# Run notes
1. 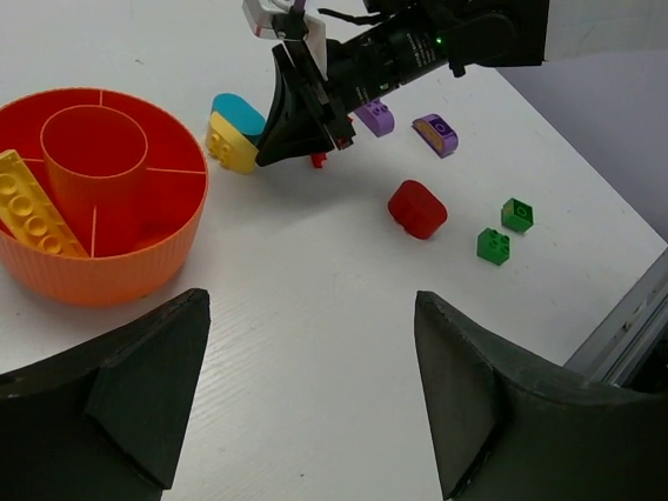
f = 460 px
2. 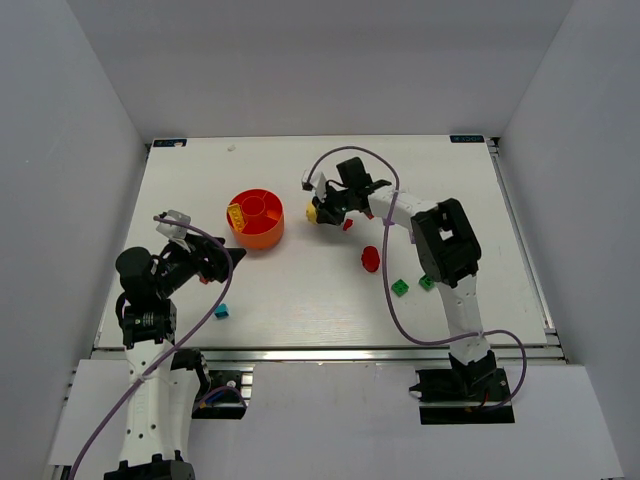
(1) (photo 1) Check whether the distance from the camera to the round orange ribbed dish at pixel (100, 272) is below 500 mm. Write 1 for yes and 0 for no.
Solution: 1
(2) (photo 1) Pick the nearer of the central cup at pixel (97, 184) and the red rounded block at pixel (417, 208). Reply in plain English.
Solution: The central cup is the nearer one.
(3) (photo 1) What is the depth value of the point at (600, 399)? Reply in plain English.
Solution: 63 mm or so.
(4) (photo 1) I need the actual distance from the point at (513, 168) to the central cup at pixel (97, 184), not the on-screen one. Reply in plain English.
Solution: Close to 567 mm.
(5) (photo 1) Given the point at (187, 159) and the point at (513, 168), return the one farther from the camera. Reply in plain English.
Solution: The point at (513, 168) is the farther one.
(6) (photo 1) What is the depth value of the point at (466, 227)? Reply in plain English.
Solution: Around 561 mm.
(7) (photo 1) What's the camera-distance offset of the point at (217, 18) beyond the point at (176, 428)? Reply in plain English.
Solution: Close to 475 mm.
